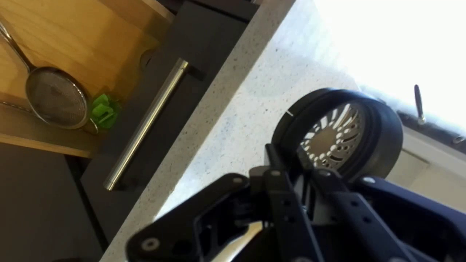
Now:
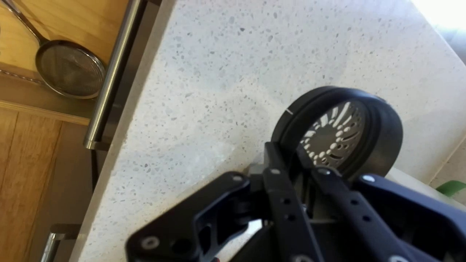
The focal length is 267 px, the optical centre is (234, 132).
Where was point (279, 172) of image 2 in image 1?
on the gripper
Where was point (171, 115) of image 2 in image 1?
[208, 168]
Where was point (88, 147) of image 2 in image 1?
[108, 188]
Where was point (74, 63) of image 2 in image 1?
[56, 89]
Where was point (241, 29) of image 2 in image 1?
[266, 106]
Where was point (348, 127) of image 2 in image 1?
moved
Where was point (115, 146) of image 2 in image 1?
[157, 193]
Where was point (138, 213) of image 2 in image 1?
hidden
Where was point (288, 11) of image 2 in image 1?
[294, 93]
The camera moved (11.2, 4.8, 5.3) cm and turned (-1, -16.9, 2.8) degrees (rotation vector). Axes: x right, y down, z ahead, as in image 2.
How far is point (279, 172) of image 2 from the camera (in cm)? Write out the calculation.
Same point in image 1: it moves with the camera, so can't triangulate
Depth ≈ 12.8 cm
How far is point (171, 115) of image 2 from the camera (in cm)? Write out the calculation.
Same point in image 1: (208, 168)
Lens distortion: small
Corrected for the turn = (208, 168) rotated by (1, 16.9, -2.8) degrees = (289, 163)
Parallax in x = 289 - 171 = 118 px
Pixels from centre = 289 - 234 = 55 px
Depth = (focal length × move right - pixels from centre × move ahead) / parallax = (267 × 11.2 - 55 × 5.3) / 118 = (2990.4 - 291.5) / 118 = 2698.9 / 118 = 22.9 cm
